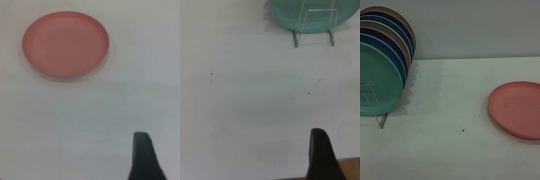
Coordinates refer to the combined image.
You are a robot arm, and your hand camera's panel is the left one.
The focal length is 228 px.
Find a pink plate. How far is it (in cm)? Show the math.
Location: (66, 44)
Endpoints: (22, 44), (109, 44)
Span in the image = 109 - 22 = 87 px
Actual span ≈ 20.3 cm
Depth = focal length × actual span / span in the image = 228 × 20.3 / 87 = 53.2 cm
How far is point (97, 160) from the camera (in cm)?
41.8
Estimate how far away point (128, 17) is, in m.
0.620
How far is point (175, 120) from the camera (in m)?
0.466
